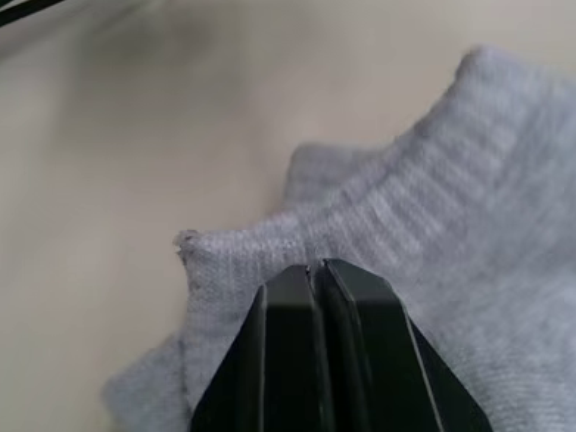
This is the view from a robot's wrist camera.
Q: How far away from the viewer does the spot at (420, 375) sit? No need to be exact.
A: Approximately 6 centimetres.
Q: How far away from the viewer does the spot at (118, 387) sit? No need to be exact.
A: Approximately 11 centimetres.
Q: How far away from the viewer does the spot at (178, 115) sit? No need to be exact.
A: Approximately 19 centimetres.
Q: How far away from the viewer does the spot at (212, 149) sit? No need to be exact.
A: Approximately 18 centimetres.
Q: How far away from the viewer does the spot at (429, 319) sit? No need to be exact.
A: Approximately 10 centimetres.
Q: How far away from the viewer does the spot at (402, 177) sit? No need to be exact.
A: Approximately 11 centimetres.
